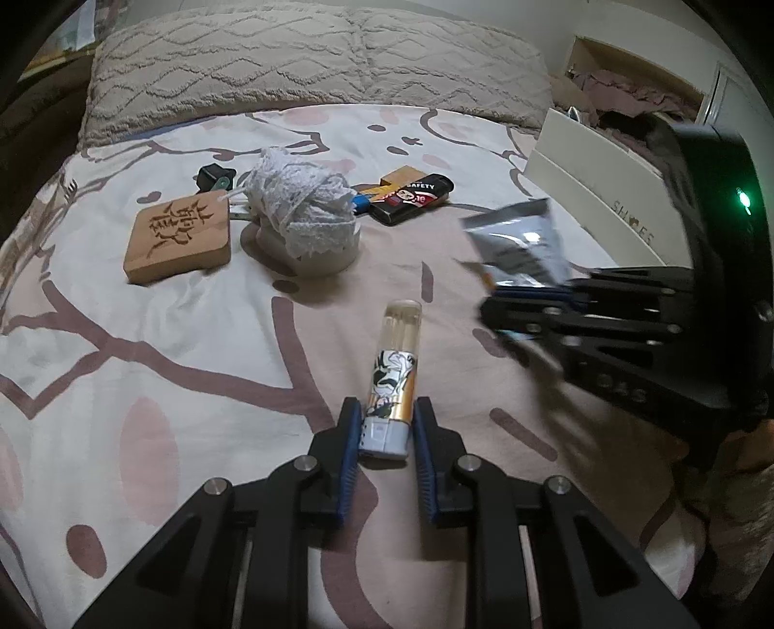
Q: To put the wooden coaster at [175, 236] dead centre, is aiming the camera a bit more to the right the correct fix? Answer in JSON.
A: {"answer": "no"}
Q: Which border of the frame, right or left, lies nearest the wooden coaster at [175, 236]? Answer in JSON.
A: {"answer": "left"}
